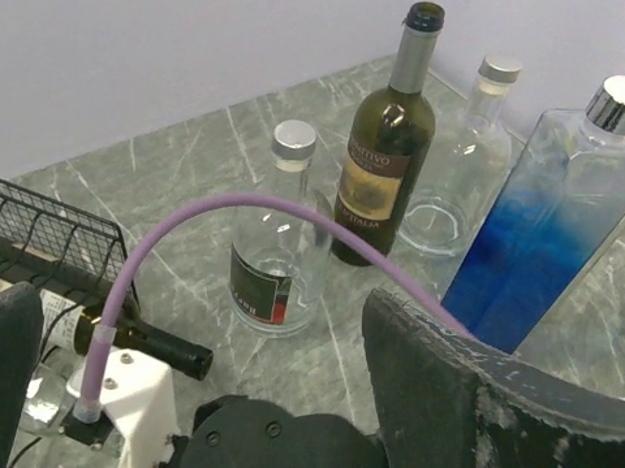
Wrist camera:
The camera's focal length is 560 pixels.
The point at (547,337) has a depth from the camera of 24.7 inches.
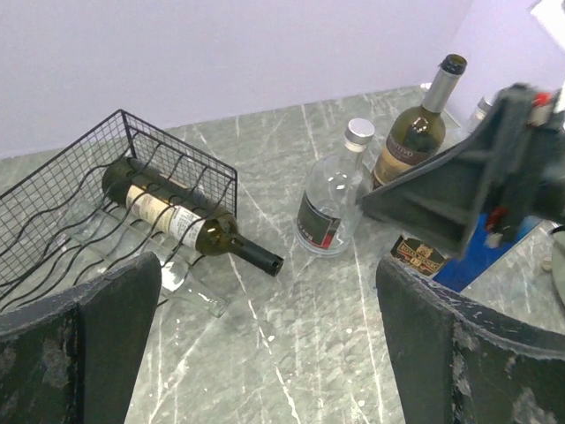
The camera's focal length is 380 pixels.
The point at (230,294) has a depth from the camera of 21.7 inches.
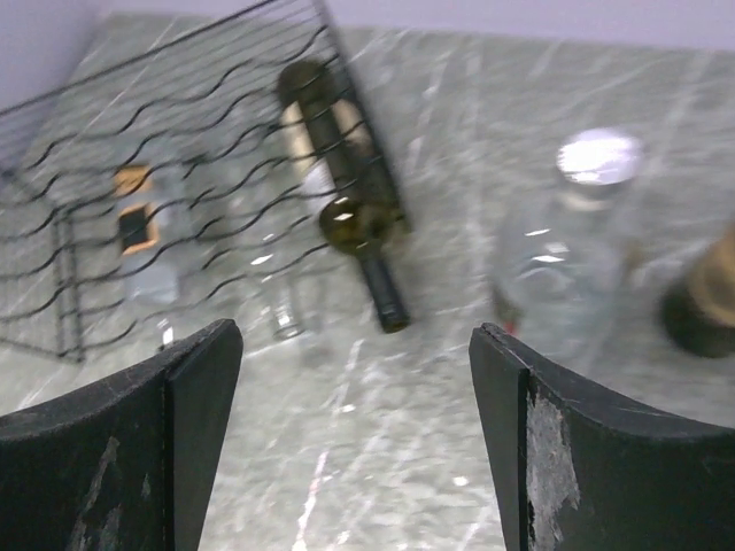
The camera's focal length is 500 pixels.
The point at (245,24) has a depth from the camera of 26.1 inches.
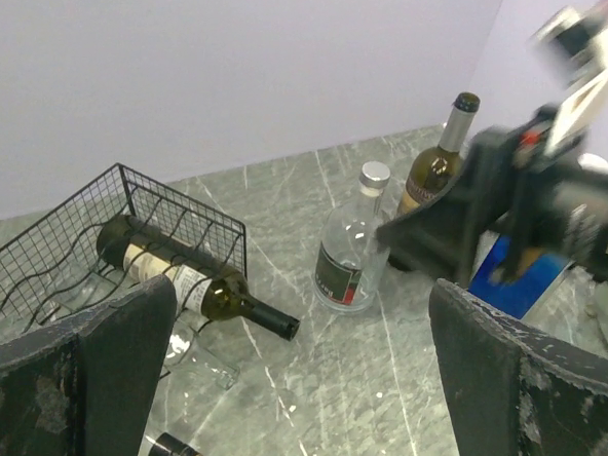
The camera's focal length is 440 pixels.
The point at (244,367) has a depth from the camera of 22.4 inches.
